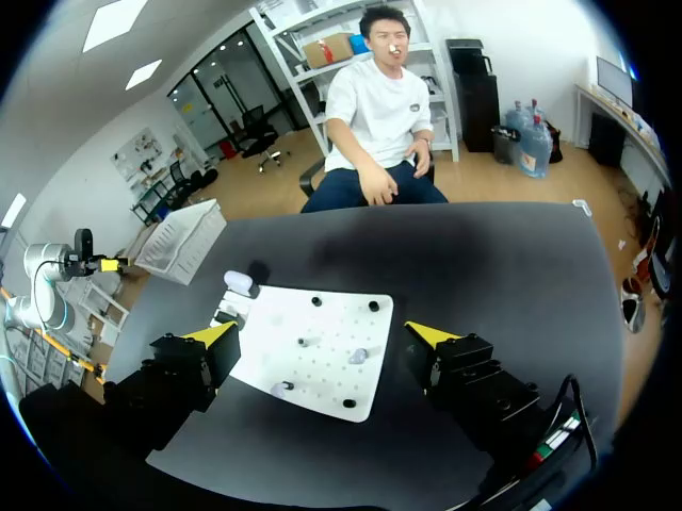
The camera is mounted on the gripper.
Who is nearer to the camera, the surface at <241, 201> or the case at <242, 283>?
The case at <242, 283> is closer.
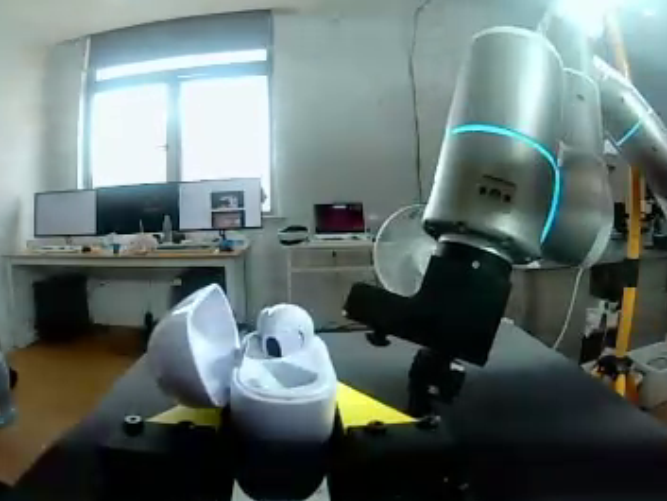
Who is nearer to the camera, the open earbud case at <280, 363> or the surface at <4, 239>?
The open earbud case at <280, 363> is closer.
